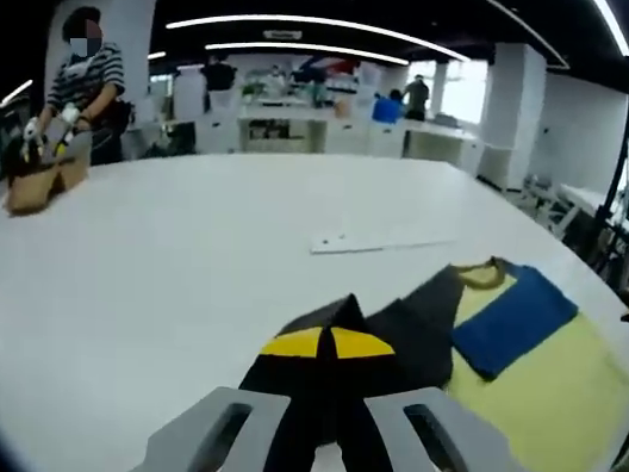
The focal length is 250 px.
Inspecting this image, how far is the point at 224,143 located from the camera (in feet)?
6.584

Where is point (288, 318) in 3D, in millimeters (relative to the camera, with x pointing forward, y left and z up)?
(292, 31, -99)

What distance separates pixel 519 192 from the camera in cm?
312.9

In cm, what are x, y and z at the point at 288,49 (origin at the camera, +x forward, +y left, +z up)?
(484.4, 66.7, 443.9)

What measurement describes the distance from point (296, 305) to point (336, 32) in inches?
253.21

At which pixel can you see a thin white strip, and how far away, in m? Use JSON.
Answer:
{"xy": [380, 244], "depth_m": 0.438}

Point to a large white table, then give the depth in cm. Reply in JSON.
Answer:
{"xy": [172, 252], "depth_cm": 37.6}

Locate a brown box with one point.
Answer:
(42, 186)

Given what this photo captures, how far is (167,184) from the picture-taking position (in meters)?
0.618

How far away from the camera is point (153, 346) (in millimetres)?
228

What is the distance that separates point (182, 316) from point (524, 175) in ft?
15.440

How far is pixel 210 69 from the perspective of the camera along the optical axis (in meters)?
3.475

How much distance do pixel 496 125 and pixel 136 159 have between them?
5.097m

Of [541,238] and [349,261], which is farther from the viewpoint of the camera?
[541,238]

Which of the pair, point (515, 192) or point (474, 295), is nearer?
point (474, 295)

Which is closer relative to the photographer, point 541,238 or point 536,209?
point 541,238

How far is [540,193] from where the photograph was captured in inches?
84.50

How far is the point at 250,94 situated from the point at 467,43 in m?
4.586

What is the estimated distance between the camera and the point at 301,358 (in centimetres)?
8.2

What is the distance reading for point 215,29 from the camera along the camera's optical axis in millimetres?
3971
